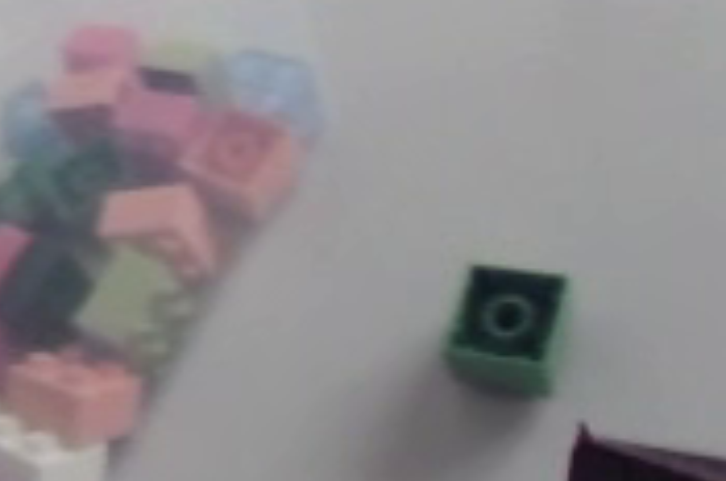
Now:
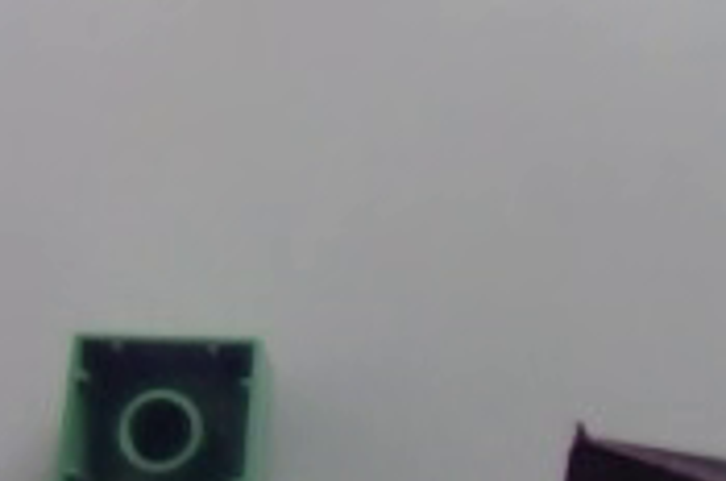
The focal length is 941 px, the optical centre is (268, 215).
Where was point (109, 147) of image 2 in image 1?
[493, 177]
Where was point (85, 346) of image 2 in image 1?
[473, 269]
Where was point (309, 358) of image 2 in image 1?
[594, 302]
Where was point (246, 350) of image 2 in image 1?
[561, 281]
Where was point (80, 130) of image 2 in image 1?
[476, 166]
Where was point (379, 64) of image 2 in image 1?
[658, 145]
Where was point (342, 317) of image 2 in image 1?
[617, 281]
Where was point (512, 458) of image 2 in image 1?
[703, 368]
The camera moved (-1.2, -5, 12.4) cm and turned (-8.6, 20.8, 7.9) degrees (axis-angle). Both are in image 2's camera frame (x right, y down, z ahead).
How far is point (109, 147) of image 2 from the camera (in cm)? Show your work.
Same point in image 1: (493, 177)
Lens distortion: small
Corrected for the turn = (493, 177) rotated by (8.6, -20.8, -7.9) degrees = (131, 27)
Parallax in y = 27 - 147 = -120 px
Pixels from centre = 27 - 215 = -188 px
Depth = (focal length * move down - pixels from centre * move ahead) / parallax = (941 * (-5) - (-188) * 12.4) / (-120) = (-4705 - (-2331.2)) / (-120) = -2373.8 / (-120) = 19.8 cm
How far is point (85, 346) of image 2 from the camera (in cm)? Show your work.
Same point in image 1: (473, 269)
Lens distortion: small
Corrected for the turn = (473, 269) rotated by (8.6, -20.8, -7.9) degrees = (123, 122)
Parallax in y = 122 - 346 = -224 px
Pixels from centre = 122 - 215 = -93 px
Depth = (focal length * move down - pixels from centre * move ahead) / parallax = (941 * (-5) - (-93) * 12.4) / (-224) = (-4705 - (-1153.2)) / (-224) = -3551.8 / (-224) = 15.9 cm
